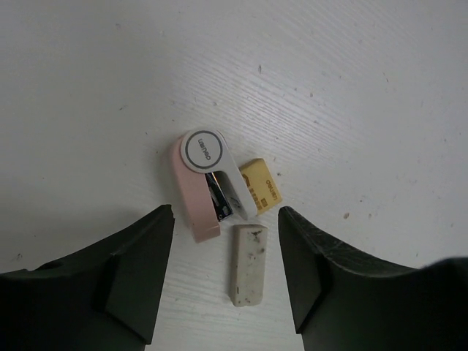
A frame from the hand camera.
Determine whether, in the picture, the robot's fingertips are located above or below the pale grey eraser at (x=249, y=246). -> above
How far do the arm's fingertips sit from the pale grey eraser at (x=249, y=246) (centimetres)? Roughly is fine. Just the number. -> 5
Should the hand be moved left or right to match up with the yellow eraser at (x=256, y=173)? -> right
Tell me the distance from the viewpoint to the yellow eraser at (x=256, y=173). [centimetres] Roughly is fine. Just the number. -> 18
